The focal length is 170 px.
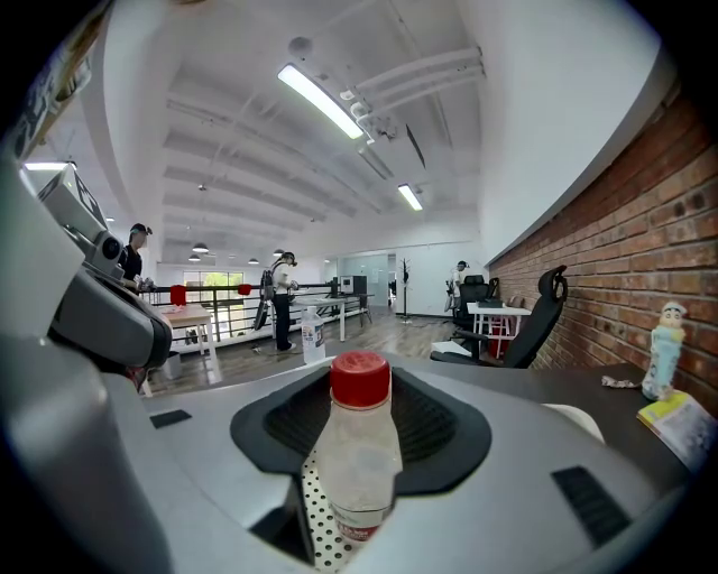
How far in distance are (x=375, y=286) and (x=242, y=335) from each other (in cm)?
403.7

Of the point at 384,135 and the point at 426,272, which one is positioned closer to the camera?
the point at 384,135

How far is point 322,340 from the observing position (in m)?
0.555

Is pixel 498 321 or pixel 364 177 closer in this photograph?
pixel 498 321

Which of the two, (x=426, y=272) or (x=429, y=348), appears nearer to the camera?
(x=429, y=348)

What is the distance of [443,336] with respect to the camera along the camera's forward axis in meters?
2.936

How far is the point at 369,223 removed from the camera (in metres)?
5.635

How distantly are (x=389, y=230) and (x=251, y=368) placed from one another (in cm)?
503.3

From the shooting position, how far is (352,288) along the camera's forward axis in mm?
4148

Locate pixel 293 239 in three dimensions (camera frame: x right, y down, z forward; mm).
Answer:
(-2414, -1657, 5657)

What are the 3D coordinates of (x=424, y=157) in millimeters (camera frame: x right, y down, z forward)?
(1111, -2255, 2442)

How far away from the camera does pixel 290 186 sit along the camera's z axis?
3685mm

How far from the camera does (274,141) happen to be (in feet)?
7.091

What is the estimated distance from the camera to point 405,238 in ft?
16.357

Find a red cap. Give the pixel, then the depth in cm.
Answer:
(361,380), 8.2 cm

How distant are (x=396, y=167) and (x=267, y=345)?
11.733 ft

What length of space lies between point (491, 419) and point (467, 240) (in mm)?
4808

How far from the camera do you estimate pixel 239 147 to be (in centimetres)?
222.1
